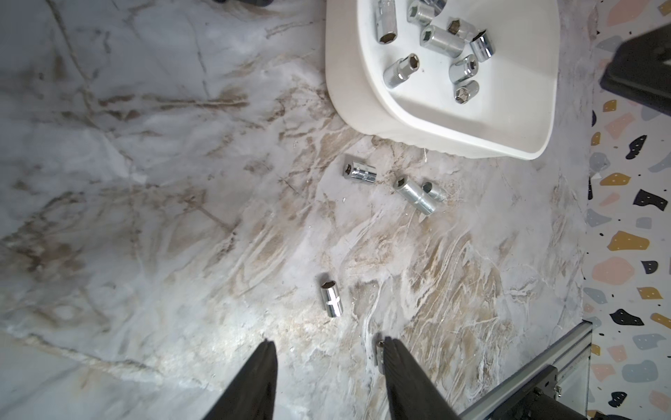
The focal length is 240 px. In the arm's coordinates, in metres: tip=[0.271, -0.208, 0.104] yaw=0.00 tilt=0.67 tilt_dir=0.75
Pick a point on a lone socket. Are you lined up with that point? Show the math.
Lone socket: pixel (332, 300)
Going straight down, the gripper lands at: (270, 288)
Gap right in the picture ~ 0.046 m
Gap up in the picture ~ -0.013 m
Picture right, in the arm's axes = (cos(yaw), sin(yaw)) = (cos(0.00), sin(0.00)) = (1.000, 0.000)
Picture up, in the arm's axes = (-sin(yaw), cos(yaw)) = (0.000, 1.000)
Move = gap right * picture right + gap up * picture up = 0.046 * (1.000, 0.000) + (-0.013) * (0.000, 1.000) = (0.046, -0.013) m
Goal = tip + move = (0.271, -0.208) + (0.046, -0.013) = (0.317, -0.221) m
Distance to move = sqrt(0.046**2 + (-0.013)**2) = 0.048 m
Lined up (within 0.02 m)? 0.048 >= 0.02, so no
